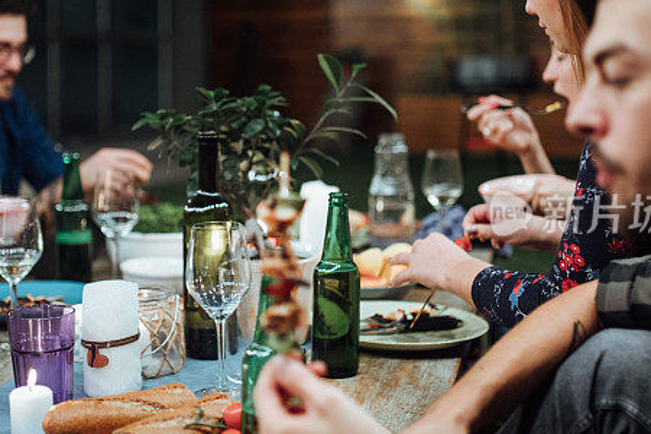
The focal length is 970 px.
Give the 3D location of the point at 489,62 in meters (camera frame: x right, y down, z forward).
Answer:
(1.53, -1.45, 9.30)

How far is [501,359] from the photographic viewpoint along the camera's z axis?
135 cm

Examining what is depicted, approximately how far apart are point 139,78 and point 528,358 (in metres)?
9.25

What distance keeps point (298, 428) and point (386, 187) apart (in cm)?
199

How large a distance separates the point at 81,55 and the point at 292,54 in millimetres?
2962

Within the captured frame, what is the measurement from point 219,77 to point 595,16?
10.7m

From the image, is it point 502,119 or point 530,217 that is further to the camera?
point 502,119

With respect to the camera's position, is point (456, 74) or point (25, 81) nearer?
point (25, 81)

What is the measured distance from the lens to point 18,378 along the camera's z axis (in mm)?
1431

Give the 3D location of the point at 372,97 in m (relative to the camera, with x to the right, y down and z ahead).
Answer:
(0.11, -0.27, 2.23)

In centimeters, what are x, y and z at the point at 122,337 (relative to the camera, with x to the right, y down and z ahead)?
(-31, 19, 147)

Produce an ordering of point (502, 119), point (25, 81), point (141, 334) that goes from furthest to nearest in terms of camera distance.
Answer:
point (25, 81) > point (502, 119) > point (141, 334)

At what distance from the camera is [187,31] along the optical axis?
10984 mm

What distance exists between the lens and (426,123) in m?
10.6

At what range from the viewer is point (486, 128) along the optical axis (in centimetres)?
266

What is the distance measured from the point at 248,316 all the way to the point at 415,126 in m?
9.04

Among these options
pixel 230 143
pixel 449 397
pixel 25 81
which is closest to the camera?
pixel 449 397

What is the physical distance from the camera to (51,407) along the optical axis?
52.6 inches

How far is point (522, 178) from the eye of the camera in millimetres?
2407

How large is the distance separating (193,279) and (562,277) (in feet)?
2.00

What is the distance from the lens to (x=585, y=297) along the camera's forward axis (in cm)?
147

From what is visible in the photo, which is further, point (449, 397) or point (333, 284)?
point (333, 284)

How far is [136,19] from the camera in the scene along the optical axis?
32.9 ft
